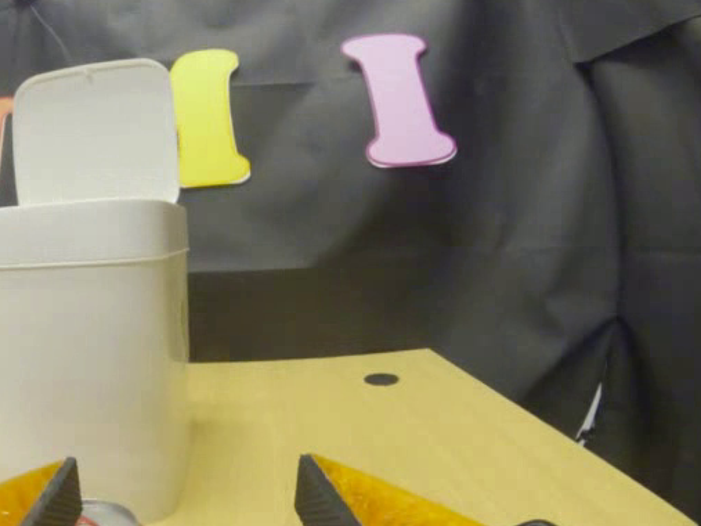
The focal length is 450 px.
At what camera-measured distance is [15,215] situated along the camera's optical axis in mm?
223

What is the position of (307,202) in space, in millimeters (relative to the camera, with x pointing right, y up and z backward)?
(-70, 116, -748)

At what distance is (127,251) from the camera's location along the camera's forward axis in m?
0.256

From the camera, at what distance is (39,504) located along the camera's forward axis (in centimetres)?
8.3

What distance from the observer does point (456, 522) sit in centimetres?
10.2

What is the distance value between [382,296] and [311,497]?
66.3 cm

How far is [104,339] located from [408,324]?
61.2 centimetres

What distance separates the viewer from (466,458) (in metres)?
0.414

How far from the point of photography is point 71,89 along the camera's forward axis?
0.375 meters

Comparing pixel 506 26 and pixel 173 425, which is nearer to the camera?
pixel 173 425

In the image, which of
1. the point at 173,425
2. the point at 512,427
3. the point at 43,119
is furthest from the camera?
the point at 512,427

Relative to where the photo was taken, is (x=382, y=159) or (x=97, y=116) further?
(x=382, y=159)

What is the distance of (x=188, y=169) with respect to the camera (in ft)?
2.379

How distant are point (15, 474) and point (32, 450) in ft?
0.119

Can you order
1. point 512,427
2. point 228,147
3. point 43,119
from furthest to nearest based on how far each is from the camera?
point 228,147, point 512,427, point 43,119

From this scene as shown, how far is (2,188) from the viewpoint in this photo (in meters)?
0.664

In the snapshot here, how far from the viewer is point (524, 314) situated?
807 millimetres

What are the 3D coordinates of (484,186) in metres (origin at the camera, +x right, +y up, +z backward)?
(0.255, 0.154, -0.778)

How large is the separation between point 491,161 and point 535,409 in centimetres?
55.4

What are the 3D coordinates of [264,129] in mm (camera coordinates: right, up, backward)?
(-139, 268, -741)

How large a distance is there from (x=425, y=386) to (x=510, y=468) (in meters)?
0.250

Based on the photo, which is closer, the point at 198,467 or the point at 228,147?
the point at 198,467

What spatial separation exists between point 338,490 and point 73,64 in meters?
0.944
